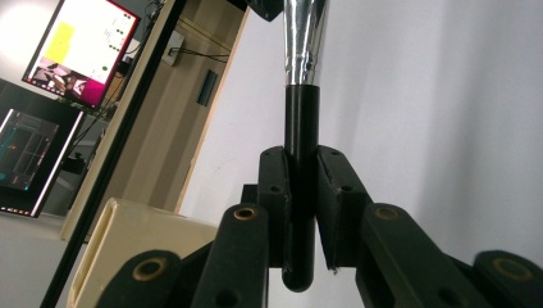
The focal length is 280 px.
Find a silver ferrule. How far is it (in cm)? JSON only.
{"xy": [306, 13], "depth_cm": 8.9}
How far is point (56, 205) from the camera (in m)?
1.800
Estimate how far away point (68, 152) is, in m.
1.546
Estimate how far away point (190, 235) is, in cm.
21.1
